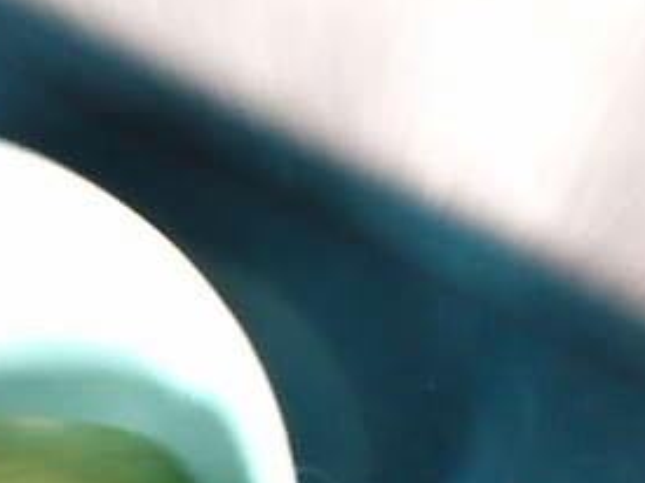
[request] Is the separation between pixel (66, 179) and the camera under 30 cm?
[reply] Yes
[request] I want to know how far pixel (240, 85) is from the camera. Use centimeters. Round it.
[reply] 21 cm
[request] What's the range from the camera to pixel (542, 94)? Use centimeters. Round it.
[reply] 21 cm
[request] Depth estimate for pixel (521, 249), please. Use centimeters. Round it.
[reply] 20 cm
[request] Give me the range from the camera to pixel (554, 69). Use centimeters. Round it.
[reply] 21 cm
